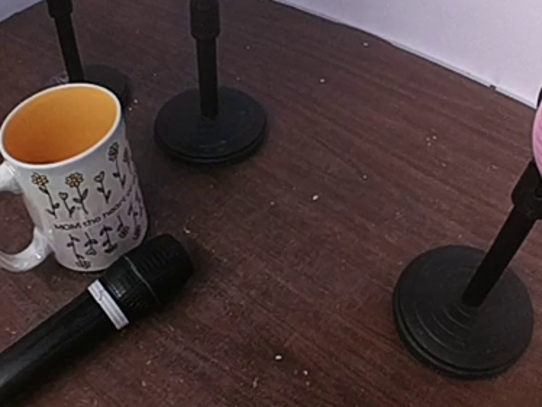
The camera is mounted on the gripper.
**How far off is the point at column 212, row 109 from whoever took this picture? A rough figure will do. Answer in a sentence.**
The point at column 212, row 109 sits 45cm from the camera.

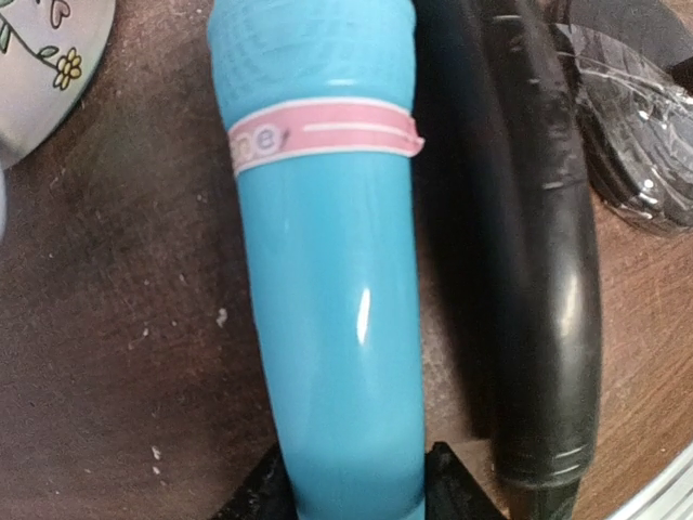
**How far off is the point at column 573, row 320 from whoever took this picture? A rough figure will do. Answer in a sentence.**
The point at column 573, row 320 sits 7cm from the camera.

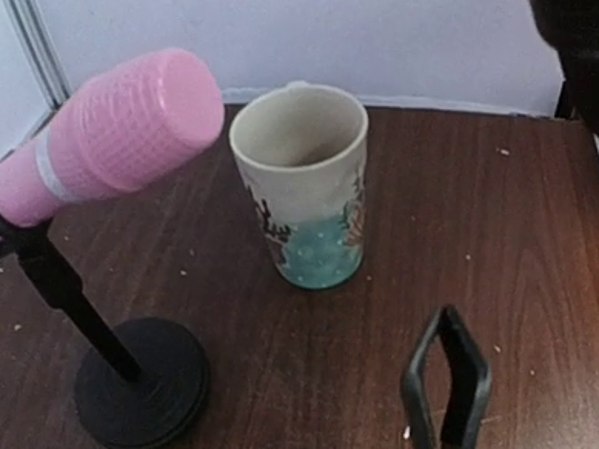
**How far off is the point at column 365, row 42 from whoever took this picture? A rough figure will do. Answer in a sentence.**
The point at column 365, row 42 sits 59cm from the camera.

